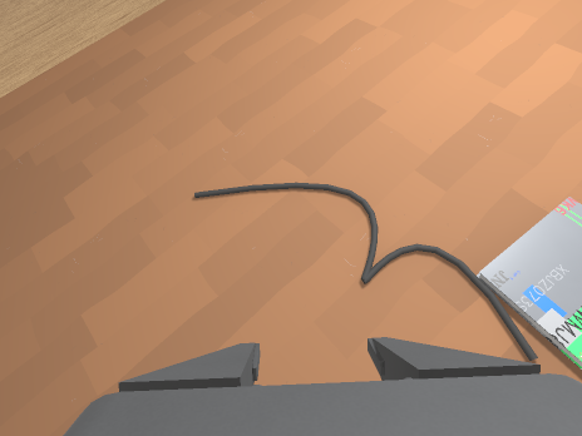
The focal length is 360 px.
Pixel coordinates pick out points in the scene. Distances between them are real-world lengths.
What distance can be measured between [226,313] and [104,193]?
0.743 feet

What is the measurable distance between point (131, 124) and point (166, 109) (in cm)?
5.2

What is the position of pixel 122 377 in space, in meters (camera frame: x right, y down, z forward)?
(-0.151, 0.143, 0.323)

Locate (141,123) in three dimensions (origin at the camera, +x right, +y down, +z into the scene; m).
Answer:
(-0.206, -0.130, 0.490)

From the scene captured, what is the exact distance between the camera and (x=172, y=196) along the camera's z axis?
0.42m

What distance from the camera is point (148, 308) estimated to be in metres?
0.35

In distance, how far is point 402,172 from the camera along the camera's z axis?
0.39 metres

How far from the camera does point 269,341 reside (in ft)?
1.05

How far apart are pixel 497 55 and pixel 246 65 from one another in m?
0.33

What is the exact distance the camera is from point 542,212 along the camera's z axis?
34.6 cm

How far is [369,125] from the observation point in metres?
0.43

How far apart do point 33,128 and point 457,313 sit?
59.7 centimetres

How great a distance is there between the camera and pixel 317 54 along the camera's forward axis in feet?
1.67

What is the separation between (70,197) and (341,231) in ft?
1.09

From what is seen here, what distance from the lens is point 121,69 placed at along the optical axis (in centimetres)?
56.0

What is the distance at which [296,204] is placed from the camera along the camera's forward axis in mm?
388

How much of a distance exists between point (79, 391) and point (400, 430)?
0.35m

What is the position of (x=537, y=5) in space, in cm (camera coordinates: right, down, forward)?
(33.3, -28.8, 49.3)
